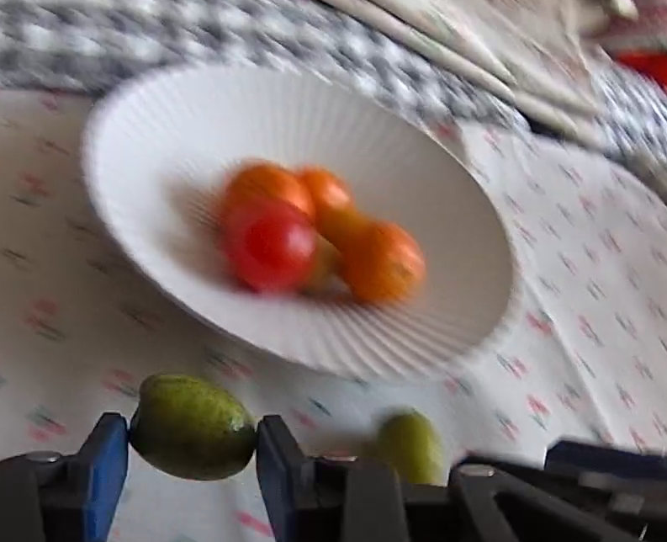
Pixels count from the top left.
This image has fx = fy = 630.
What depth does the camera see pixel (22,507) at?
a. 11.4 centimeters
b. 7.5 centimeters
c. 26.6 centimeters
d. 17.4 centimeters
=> b
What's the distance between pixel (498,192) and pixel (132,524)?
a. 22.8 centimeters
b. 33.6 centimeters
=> b
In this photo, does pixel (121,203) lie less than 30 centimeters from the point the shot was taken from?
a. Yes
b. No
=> a
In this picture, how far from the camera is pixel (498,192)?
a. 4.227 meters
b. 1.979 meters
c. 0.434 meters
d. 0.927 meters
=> c
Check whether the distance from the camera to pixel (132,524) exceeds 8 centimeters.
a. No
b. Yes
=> b
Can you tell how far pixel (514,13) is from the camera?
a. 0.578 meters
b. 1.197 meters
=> a
